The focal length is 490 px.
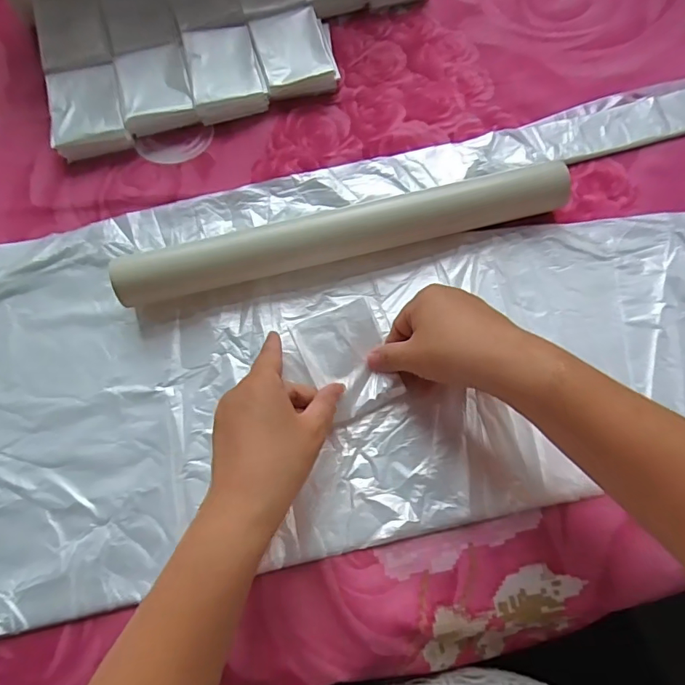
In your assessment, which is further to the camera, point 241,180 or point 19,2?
point 19,2

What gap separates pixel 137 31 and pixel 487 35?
1.104ft

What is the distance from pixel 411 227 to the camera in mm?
402

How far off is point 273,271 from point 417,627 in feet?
0.90

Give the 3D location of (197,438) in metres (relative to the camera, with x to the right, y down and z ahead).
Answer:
(-0.107, 0.070, 0.364)

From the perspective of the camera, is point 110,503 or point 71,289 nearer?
point 110,503

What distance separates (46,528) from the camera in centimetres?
34.7

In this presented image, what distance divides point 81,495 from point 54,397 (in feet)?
0.26

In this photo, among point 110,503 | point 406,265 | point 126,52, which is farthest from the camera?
point 126,52

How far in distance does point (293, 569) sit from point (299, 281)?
0.21 m

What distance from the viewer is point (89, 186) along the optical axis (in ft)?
1.45

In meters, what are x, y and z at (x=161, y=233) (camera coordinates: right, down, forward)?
(-0.154, -0.093, 0.418)

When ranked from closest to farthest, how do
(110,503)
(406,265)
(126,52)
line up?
(110,503), (406,265), (126,52)

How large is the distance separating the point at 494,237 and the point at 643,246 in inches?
4.53

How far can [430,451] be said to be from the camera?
35.0cm

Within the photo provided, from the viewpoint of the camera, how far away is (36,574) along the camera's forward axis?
0.34m

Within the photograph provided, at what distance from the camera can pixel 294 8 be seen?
1.537ft

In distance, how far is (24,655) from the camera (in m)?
0.33

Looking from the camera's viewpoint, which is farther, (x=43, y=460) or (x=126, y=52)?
(x=126, y=52)

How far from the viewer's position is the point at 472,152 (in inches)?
16.68

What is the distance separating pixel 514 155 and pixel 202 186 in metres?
0.27

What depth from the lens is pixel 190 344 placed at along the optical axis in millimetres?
385

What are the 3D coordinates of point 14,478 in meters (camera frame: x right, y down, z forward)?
(-0.239, 0.099, 0.359)
